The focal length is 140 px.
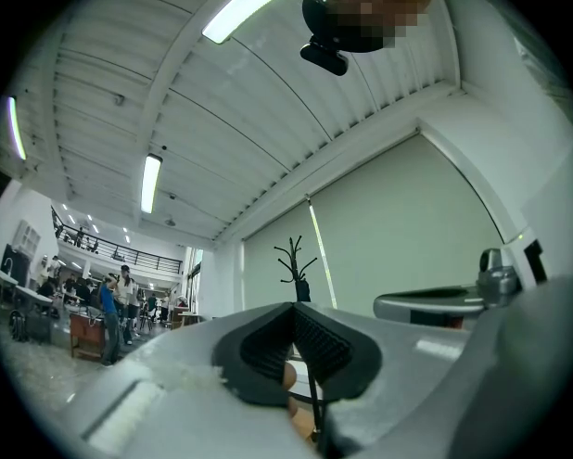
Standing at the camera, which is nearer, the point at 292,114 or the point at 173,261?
the point at 292,114

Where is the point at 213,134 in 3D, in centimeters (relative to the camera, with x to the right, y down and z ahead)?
(-81.8, -106.3, 129.8)

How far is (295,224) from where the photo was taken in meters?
1.99

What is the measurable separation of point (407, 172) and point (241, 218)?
8.499 feet

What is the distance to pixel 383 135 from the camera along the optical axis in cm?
123.1

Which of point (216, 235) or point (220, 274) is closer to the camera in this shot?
point (220, 274)

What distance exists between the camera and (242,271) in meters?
2.57

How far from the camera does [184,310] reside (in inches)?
126.55

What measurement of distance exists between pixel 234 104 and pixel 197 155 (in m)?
0.77

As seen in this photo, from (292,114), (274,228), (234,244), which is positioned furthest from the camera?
(234,244)

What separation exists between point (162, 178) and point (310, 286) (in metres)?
2.51

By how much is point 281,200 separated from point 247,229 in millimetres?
966

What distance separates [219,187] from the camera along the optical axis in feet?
6.50

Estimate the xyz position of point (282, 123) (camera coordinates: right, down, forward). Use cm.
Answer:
(-4.9, -116.1, 132.3)

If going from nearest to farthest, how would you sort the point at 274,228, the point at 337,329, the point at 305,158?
1. the point at 337,329
2. the point at 305,158
3. the point at 274,228

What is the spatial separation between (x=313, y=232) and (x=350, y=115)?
1.48 m

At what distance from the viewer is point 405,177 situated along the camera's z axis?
3.695 feet

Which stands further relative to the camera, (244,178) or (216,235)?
(216,235)

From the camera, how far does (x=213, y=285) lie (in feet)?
9.59

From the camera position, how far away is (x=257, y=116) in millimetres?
1218

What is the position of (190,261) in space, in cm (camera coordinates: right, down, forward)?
(-456.0, 149.2, 583.1)

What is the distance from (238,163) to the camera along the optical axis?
5.543 ft

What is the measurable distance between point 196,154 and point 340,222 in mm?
1935
